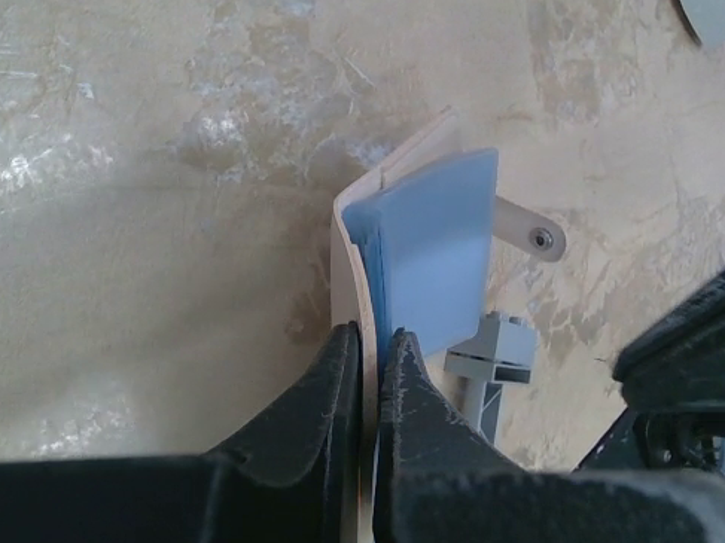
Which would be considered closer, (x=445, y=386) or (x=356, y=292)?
(x=356, y=292)

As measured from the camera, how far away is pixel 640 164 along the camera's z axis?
42.2 cm

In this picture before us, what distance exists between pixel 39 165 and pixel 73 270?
34mm

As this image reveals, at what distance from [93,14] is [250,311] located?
0.378 ft

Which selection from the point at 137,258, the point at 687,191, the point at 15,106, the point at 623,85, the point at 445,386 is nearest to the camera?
the point at 15,106

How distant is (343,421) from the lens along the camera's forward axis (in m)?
0.090

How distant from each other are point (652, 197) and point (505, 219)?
0.841ft

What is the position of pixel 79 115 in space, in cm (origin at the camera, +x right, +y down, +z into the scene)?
(-9.0, -5.0, 18.9)

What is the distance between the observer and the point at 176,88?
0.207 meters

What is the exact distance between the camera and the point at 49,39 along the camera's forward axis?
18.3cm

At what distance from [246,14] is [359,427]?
18.4cm

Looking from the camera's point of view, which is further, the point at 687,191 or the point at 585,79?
the point at 687,191

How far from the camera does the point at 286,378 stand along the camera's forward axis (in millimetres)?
241

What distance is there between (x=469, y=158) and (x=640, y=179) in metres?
0.287

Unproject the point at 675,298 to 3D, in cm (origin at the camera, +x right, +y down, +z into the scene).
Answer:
(26.3, 2.3, 46.8)

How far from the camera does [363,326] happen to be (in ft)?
0.450

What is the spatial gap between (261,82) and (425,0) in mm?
106

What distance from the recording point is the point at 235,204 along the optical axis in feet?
0.733

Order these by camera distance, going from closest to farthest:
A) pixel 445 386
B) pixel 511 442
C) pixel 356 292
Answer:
1. pixel 356 292
2. pixel 445 386
3. pixel 511 442

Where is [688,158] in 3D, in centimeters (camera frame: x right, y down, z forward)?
(28.3, -9.8, 47.7)

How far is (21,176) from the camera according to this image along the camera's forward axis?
0.592 ft

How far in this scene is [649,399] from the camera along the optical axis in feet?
0.452

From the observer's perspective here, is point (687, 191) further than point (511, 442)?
Yes
